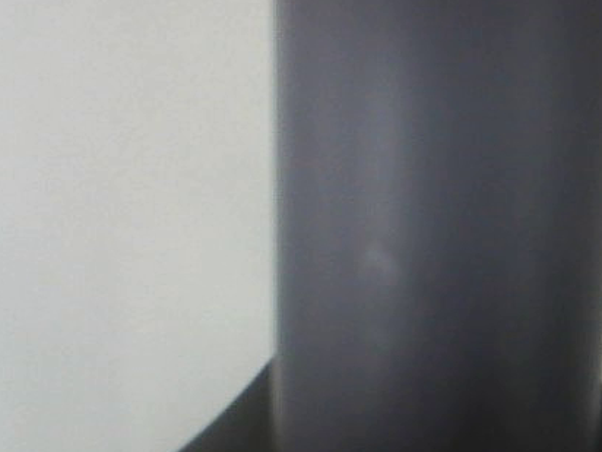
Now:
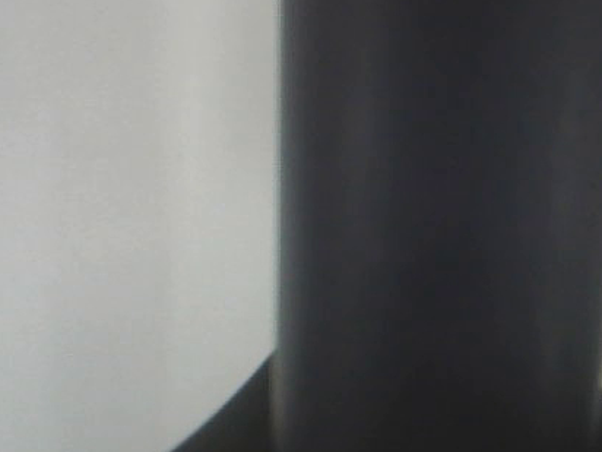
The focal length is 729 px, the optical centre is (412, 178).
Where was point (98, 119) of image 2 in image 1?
[153, 433]
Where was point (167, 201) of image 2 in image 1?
out of view
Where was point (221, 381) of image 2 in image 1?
out of view
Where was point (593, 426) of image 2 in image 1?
on the gripper
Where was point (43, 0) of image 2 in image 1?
[103, 337]
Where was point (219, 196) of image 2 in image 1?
out of view
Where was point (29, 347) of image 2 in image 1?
out of view
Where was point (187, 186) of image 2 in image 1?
out of view
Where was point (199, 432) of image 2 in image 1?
on the gripper
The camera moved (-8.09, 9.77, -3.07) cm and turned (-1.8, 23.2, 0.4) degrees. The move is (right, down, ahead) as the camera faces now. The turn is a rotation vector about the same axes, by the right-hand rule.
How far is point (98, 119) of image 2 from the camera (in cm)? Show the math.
In image 1: (153, 433)
Lens distortion: small
With the camera's turn undone = (153, 433) rotated by (1.8, -23.2, -0.4) degrees = (-253, 478)
Parallax in y = 478 − 119 = 359 px
Pixels from centre = 478 − 178 = 300 px
Depth = (focal length × move down − pixels from centre × move ahead) / parallax = (729 × 9.77 − 300 × (-3.07)) / 359 = (7122.33 − (-921)) / 359 = 8043.33 / 359 = 22.4 cm
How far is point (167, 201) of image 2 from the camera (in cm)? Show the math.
In image 1: out of view, so can't triangulate
Estimated depth ≈ 23.8 cm
